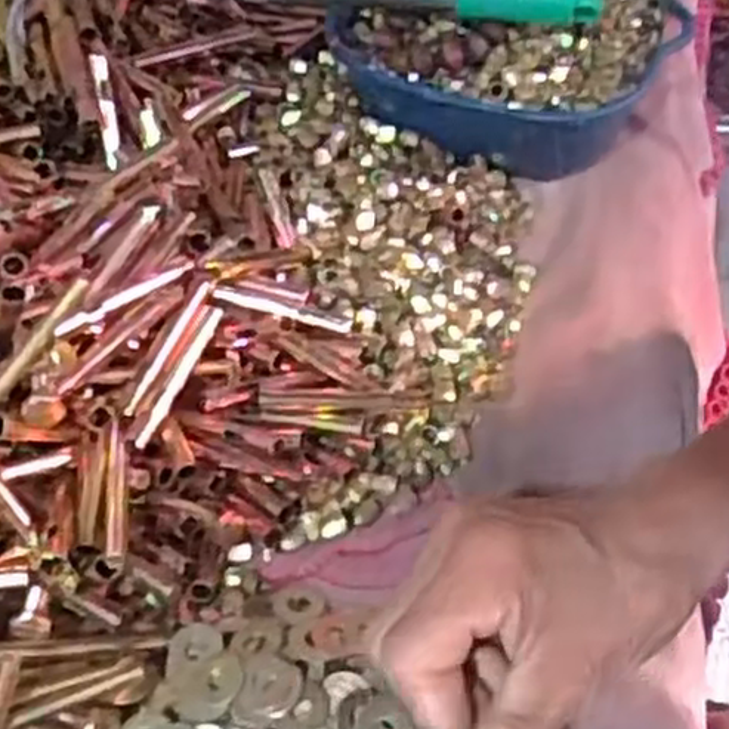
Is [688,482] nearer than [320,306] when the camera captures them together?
Yes

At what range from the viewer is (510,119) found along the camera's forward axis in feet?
2.06

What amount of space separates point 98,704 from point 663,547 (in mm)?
265

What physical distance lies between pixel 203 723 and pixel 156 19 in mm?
472

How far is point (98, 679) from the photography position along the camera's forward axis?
0.48 metres

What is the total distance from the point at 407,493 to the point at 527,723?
0.22m

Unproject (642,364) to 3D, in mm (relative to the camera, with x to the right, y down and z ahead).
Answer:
(156, 0, 580)

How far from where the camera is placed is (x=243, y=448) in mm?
556

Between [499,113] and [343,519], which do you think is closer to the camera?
[343,519]

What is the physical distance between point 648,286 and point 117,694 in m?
0.36

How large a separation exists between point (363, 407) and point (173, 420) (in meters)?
0.10

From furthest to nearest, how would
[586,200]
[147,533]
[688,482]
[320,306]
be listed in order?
[586,200]
[320,306]
[147,533]
[688,482]

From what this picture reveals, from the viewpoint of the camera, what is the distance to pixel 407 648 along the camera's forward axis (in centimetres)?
34.7

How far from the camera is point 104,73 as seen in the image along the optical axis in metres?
0.66

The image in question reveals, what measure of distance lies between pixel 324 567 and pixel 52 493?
134 millimetres

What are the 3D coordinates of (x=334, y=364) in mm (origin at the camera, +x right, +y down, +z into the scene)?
(-14, 0, 562)

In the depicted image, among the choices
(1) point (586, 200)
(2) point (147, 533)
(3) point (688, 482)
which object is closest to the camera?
(3) point (688, 482)

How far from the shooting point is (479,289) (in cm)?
62.4

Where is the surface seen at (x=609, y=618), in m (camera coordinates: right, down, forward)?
(0.083, 0.086, 0.352)

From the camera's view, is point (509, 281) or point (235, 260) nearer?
point (235, 260)

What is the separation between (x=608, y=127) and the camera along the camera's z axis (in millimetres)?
631

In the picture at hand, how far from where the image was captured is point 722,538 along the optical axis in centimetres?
36.3

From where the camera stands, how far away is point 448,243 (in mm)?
637
